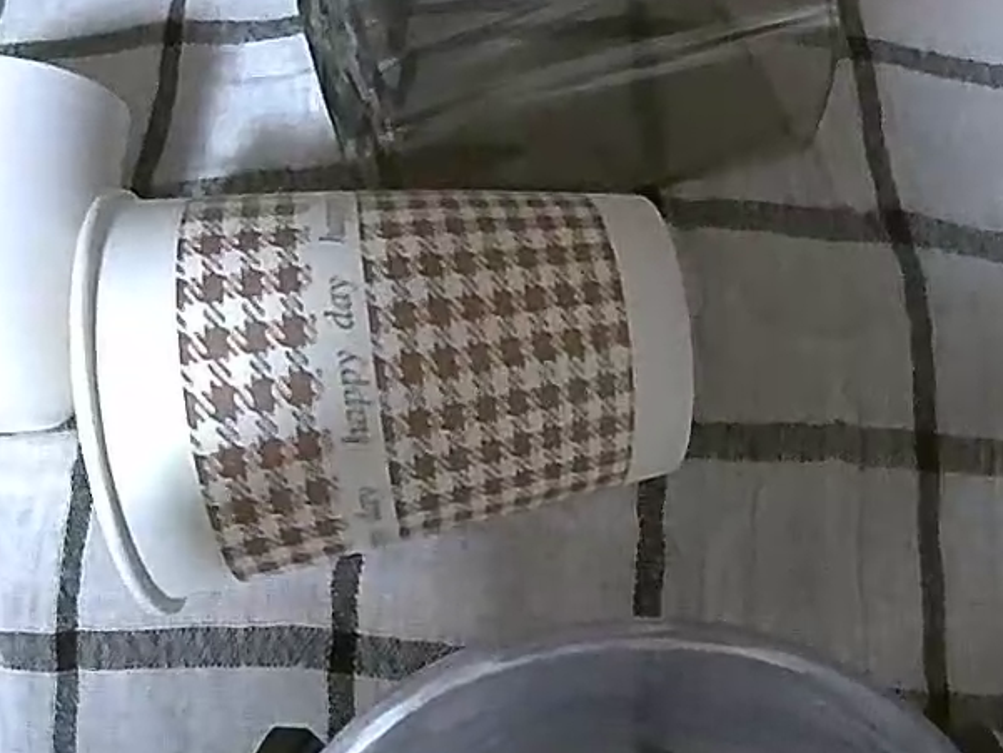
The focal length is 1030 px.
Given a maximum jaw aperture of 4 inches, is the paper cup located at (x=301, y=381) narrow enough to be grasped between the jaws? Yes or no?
yes
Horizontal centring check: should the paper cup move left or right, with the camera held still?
right
